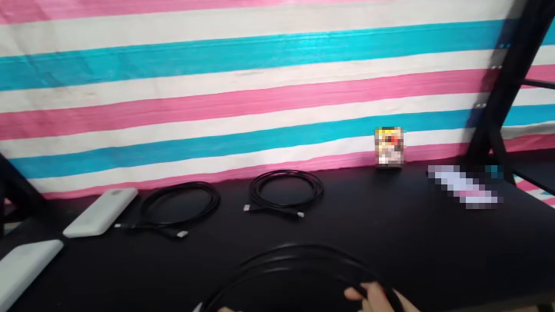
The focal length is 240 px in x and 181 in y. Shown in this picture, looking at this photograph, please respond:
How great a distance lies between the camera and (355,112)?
1.825ft

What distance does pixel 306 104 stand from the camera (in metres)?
0.534

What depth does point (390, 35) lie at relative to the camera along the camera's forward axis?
1.389 ft

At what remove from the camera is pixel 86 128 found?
0.533m

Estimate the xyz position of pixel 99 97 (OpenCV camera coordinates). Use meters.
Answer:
(-0.342, -0.154, 0.492)

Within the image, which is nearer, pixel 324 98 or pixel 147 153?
pixel 324 98

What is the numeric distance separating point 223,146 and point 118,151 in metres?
0.224

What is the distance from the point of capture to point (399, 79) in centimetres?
50.1

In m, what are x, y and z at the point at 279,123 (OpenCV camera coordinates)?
(0.008, -0.104, 0.562)

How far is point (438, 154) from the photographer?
61.6 cm

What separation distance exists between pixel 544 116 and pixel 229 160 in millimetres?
832

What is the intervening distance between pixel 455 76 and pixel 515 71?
0.405 ft

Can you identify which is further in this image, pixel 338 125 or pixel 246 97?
pixel 338 125

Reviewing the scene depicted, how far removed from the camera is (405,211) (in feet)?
1.715

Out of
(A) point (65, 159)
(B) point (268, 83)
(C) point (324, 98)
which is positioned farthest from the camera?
(A) point (65, 159)

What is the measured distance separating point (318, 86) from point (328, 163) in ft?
0.888

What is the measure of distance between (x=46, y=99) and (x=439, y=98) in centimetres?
83.2

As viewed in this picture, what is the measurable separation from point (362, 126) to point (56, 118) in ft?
2.166

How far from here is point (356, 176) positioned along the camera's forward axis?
2.037 ft

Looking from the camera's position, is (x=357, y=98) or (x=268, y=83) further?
(x=357, y=98)

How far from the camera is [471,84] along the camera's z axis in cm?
50.6

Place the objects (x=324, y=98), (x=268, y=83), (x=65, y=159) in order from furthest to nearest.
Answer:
(x=65, y=159) > (x=324, y=98) > (x=268, y=83)

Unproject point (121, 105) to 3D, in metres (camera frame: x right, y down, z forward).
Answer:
(-0.310, -0.137, 0.506)
